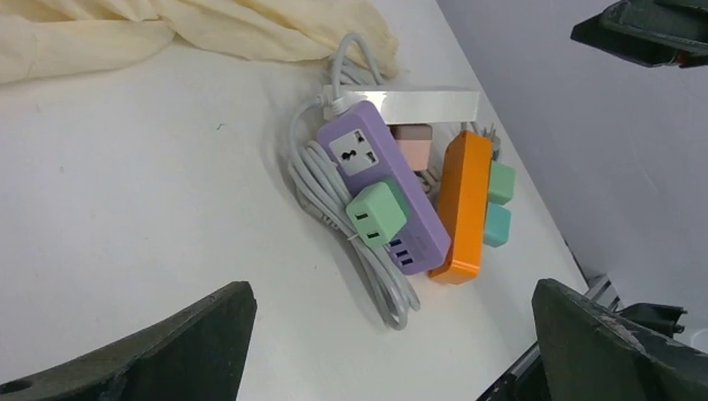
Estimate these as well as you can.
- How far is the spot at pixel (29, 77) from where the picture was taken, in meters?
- 0.309 meters
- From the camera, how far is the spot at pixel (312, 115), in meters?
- 0.483 meters
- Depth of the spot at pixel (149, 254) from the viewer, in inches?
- 12.6 inches
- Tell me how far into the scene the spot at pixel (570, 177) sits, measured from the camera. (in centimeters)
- 78.7 centimeters
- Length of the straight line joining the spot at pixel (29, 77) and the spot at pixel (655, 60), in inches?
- 18.8 inches
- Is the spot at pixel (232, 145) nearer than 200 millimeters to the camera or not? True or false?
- false
